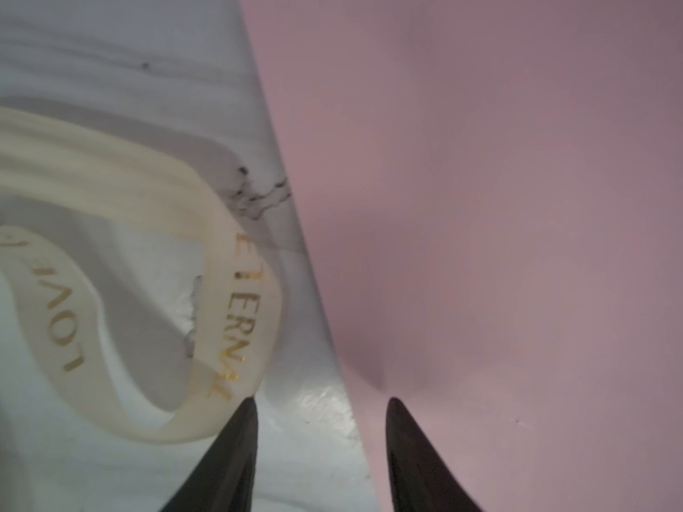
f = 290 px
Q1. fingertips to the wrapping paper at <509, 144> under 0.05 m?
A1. No

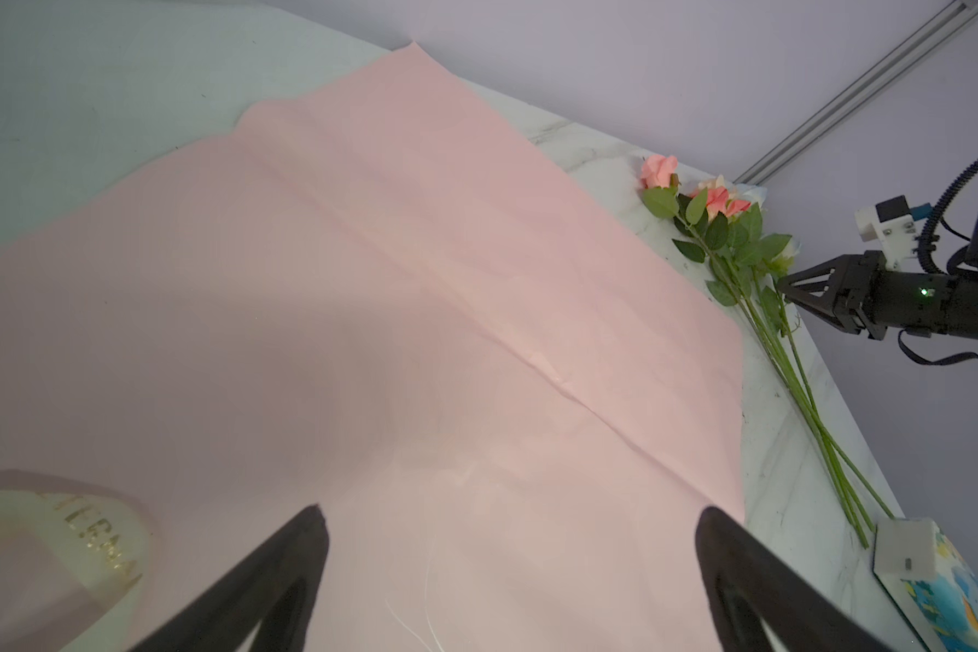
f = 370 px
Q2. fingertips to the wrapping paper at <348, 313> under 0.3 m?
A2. Yes

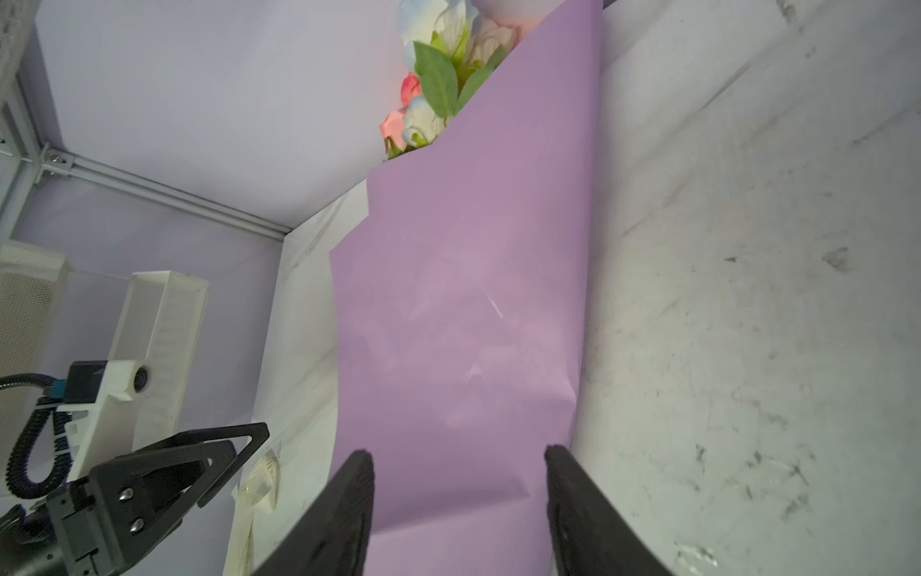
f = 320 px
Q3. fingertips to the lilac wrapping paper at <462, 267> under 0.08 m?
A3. No

